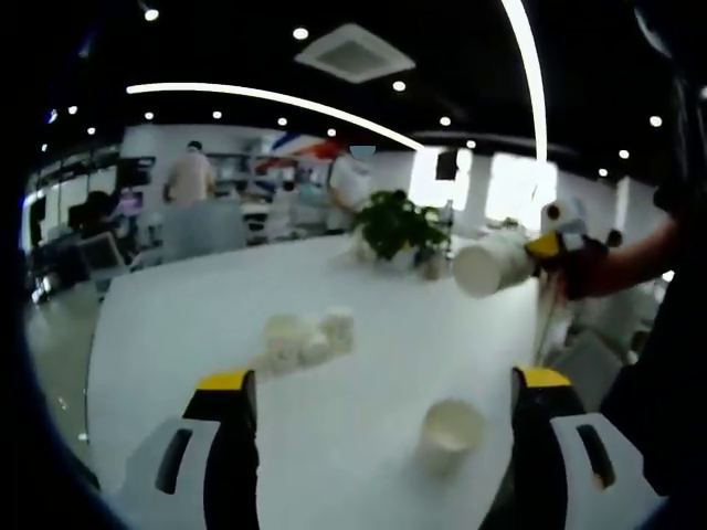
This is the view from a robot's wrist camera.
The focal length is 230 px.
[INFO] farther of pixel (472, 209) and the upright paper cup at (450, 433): pixel (472, 209)
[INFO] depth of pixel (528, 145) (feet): 12
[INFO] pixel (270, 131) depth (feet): 14
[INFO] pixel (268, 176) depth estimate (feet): 15
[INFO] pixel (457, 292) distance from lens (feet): 3
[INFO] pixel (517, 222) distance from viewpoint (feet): 12
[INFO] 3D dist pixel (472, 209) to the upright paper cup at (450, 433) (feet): 18
